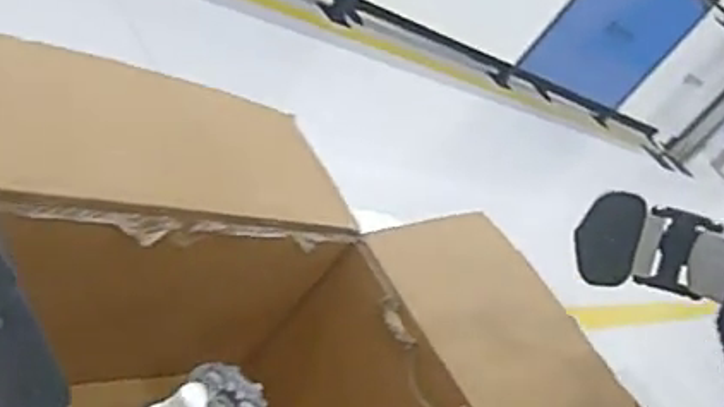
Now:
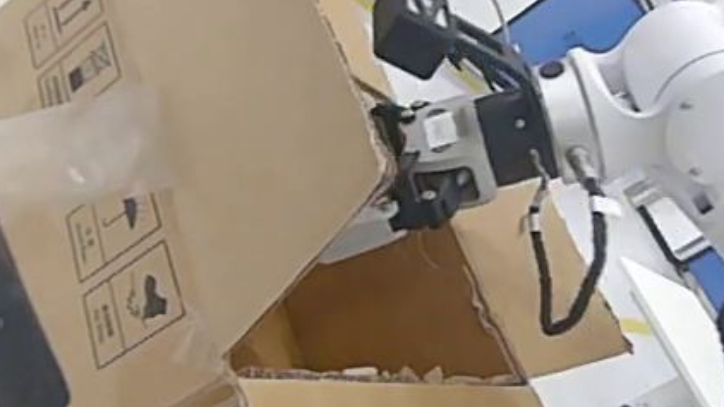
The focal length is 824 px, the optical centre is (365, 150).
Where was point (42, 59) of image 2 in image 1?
out of view
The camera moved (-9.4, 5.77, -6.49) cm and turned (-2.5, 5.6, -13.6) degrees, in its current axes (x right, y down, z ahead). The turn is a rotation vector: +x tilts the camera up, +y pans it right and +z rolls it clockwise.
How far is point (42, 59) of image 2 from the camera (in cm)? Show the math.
Same point in image 1: out of view, so can't triangulate
Estimated depth ≈ 38.9 cm
